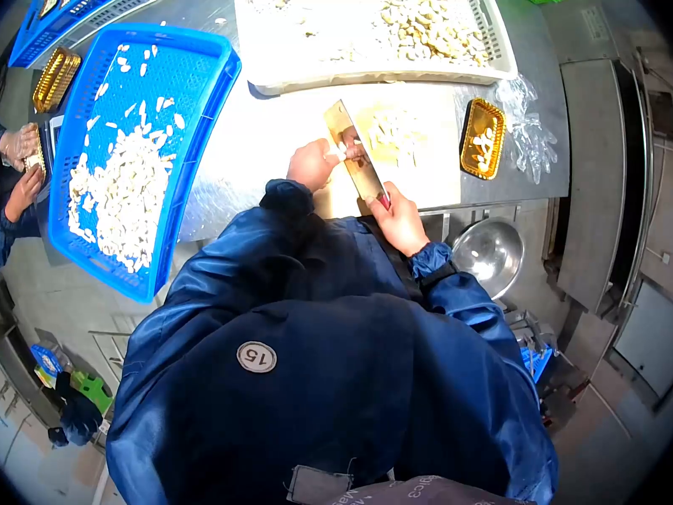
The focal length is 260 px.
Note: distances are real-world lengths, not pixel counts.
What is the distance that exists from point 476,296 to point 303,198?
0.987ft

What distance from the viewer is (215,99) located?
0.406m

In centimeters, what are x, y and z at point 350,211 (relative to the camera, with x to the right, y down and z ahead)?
(3.0, -8.7, 53.9)

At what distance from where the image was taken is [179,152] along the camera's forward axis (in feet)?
1.223

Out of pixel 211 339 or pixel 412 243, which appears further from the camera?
pixel 412 243

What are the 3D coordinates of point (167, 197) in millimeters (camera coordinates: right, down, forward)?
(-313, -99, 399)

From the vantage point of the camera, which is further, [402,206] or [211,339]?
[402,206]

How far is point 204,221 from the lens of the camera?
0.525 metres

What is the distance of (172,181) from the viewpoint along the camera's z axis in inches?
15.33

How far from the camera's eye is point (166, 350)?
0.566 feet

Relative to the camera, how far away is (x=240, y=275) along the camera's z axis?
30.2cm

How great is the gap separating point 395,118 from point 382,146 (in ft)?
0.223

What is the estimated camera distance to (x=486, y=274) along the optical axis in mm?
914

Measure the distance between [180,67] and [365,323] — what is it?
60.5 centimetres

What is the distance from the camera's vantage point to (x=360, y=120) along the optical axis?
482 millimetres

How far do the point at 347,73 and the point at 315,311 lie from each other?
45.5cm

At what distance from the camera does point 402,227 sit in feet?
1.346

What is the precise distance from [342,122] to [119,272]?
25.10 inches

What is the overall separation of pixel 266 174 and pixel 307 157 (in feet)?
0.461

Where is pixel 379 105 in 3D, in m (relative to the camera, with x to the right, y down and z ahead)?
(0.091, -0.296, 0.461)
